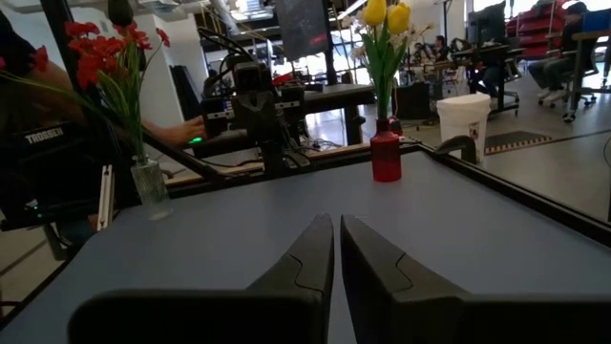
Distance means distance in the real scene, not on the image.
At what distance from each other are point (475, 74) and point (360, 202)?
463.8 centimetres

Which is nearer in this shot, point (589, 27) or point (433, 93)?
point (589, 27)

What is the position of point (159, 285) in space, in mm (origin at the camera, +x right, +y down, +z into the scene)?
(-198, 149, 415)

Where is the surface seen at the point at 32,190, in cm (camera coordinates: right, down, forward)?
(-63.8, 3.9, 71.6)

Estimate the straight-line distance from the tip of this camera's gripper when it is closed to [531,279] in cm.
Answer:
31.8

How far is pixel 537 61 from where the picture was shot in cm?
438.3

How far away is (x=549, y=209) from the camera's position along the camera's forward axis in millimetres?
423

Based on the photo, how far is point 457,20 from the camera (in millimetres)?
4581

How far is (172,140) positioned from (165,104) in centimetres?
498.4

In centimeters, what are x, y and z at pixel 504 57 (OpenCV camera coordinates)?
(254.3, -149.9, 399.1)

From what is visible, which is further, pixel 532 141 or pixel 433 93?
pixel 433 93

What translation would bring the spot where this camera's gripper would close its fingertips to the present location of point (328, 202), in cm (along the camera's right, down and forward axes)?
(2.9, 3.4, 47.3)

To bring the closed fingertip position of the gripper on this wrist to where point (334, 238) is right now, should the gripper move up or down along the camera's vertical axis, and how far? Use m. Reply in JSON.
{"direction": "down", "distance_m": 0.071}

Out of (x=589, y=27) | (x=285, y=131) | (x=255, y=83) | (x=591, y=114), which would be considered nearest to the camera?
(x=255, y=83)

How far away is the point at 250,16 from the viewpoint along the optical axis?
4757 millimetres

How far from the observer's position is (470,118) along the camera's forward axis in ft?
8.84

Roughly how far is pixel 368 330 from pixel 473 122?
303.9 cm

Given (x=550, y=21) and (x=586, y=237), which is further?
(x=550, y=21)

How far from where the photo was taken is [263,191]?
692 millimetres

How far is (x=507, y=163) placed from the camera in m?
2.82

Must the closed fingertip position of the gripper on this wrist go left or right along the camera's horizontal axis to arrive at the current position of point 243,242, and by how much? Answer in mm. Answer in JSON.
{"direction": "left", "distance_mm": 111}

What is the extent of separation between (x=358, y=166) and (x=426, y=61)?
4822mm

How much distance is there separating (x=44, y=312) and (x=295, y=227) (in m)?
0.35

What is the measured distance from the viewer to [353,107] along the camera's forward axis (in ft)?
4.04

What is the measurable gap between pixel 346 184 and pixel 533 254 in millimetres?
355

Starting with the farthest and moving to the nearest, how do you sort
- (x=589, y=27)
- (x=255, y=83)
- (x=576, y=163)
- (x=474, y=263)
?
(x=589, y=27)
(x=576, y=163)
(x=255, y=83)
(x=474, y=263)

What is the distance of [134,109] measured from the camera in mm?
555
